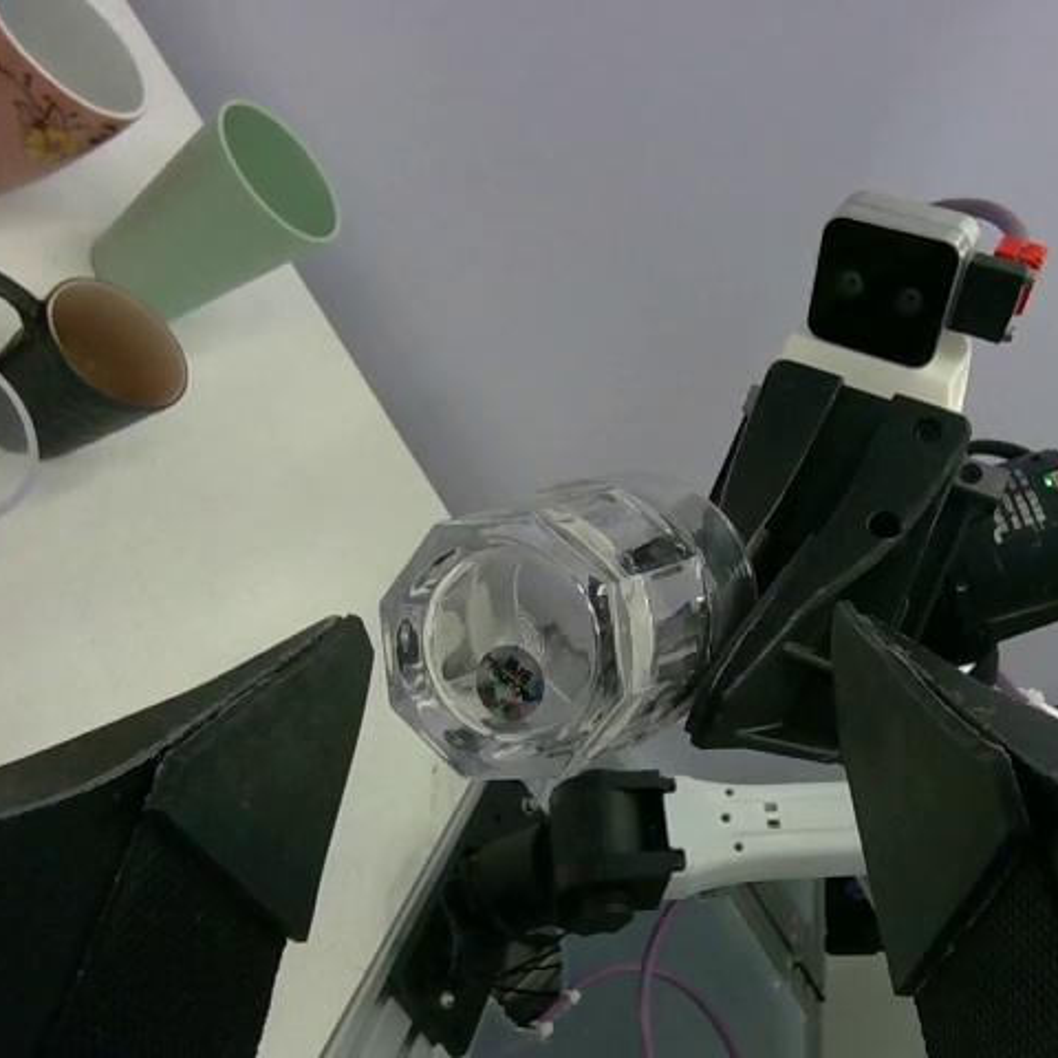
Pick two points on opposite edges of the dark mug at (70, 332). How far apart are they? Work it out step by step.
True span: about 6.7 cm
Opposite edges: (6, 378), (127, 293)
Apparent span = sqrt((127 - 6)^2 + (378 - 293)^2) = 148 px
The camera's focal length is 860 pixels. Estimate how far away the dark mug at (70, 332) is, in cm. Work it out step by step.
Distance from the camera = focal length * true span / apparent span = 860 * 6.7 / 148 = 38.9 cm
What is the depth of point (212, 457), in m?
0.53
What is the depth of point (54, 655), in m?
0.39
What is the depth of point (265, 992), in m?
0.11
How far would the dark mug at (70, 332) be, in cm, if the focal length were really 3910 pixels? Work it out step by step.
Distance from the camera = focal length * true span / apparent span = 3910 * 6.7 / 148 = 177.0 cm
